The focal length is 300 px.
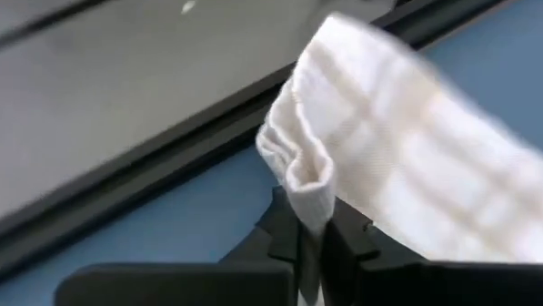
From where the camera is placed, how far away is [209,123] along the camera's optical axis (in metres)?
0.141

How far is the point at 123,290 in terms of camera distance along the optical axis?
0.034 meters

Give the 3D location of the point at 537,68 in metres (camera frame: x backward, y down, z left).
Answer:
(-0.162, -0.048, -0.150)

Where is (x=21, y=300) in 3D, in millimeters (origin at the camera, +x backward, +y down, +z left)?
(-126, 63, 106)

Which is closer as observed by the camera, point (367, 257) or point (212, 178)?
point (367, 257)

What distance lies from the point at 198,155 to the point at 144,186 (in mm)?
27

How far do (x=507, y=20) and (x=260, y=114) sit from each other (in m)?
0.162

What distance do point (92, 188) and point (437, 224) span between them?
15.5 cm

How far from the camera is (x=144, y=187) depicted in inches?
5.17

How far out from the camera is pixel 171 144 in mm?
137

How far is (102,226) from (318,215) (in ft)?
0.348

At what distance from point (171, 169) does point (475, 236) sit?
14.0 cm

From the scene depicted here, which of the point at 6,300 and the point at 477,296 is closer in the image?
the point at 477,296

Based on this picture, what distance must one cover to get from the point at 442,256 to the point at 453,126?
0.062 m

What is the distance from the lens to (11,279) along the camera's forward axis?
0.420ft

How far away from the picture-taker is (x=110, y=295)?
35 mm

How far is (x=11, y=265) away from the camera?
0.406ft

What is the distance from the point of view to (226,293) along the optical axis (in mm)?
34

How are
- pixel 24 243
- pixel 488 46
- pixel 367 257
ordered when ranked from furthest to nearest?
pixel 488 46
pixel 24 243
pixel 367 257

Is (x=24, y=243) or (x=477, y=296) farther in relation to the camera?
(x=24, y=243)

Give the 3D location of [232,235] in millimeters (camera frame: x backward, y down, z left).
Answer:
(-135, 38, 18)

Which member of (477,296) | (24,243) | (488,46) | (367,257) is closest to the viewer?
(477,296)

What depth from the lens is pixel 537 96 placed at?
0.157 metres
